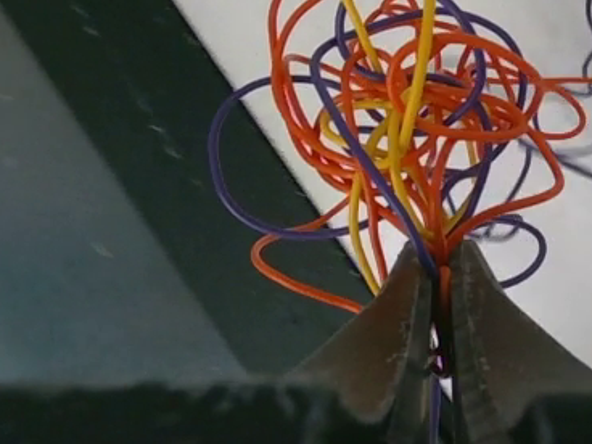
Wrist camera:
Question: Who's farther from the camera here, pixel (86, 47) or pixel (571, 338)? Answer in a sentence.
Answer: Pixel (86, 47) sits farther back.

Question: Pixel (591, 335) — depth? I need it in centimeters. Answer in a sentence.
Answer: It's roughly 30.9 cm from the lens.

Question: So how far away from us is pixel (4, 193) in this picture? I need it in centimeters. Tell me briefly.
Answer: Roughly 59.4 cm.

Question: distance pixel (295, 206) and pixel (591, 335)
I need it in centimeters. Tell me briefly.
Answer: Just about 17.7 cm.

